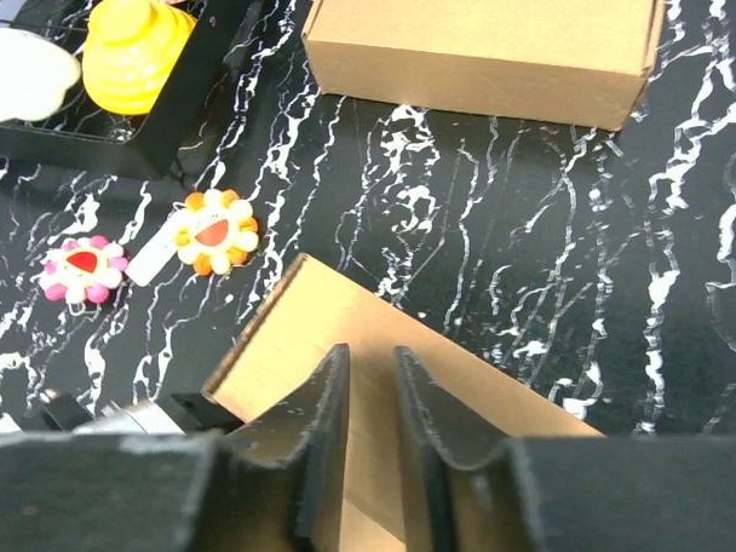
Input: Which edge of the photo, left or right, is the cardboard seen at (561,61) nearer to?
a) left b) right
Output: b) right
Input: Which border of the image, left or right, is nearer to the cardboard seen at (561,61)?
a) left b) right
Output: b) right
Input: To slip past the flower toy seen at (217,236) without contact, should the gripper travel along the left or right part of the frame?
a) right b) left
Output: a) right
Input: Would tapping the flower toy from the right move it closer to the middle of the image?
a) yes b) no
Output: b) no
